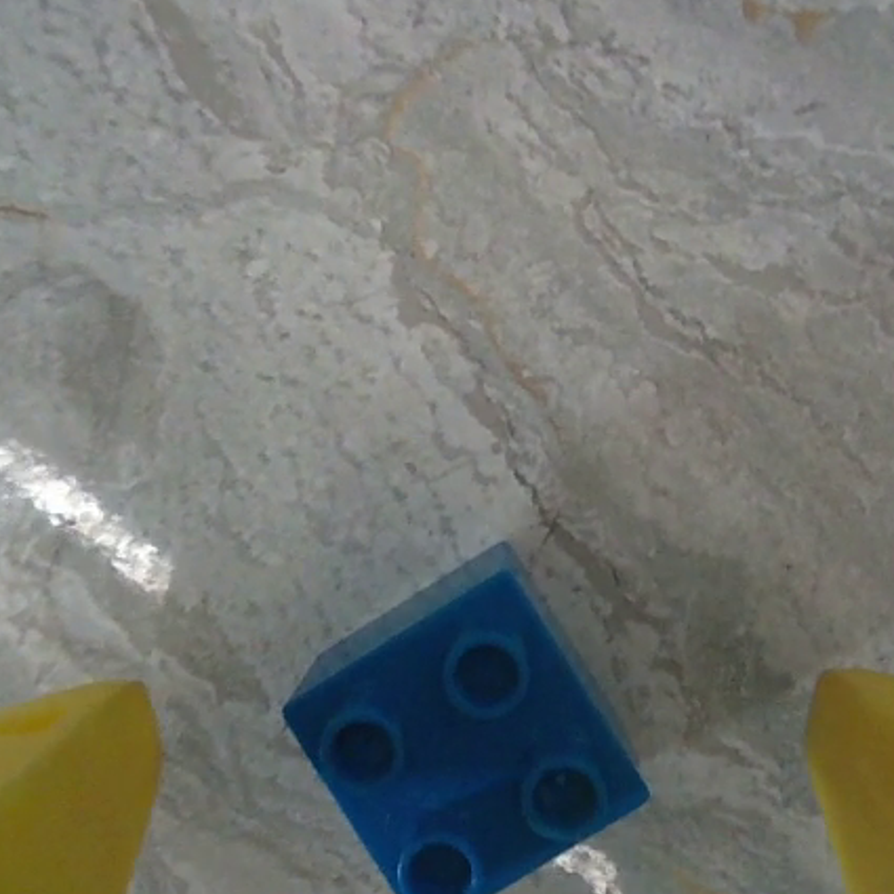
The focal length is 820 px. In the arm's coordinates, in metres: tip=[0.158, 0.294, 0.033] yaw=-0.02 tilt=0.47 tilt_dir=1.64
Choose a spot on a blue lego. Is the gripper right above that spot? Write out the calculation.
Blue lego: at (455, 728)
Going straight down, the gripper lands at: (483, 715)
Gap right in the picture ≈ -0.003 m
Gap up in the picture ≈ 0.000 m
Picture right, in the arm's axes = (cos(yaw), sin(yaw)) = (cos(-0.02), sin(-0.02)) = (1.000, -0.020)
Picture up, in the arm's axes = (-sin(yaw), cos(yaw)) = (0.020, 1.000)
Move = gap right * picture right + gap up * picture up = -0.003 * (1.000, -0.020) + 0.000 * (0.020, 1.000) = (-0.003, 0.000) m
Target = tip + move = (0.158, 0.294) + (-0.003, 0.000) = (0.155, 0.294) m
Length of the move = sqrt((-0.003)^2 + 0.000^2) = 0.003 m
Lined up (within 0.02 m)? 0.003 < 0.02, so yes
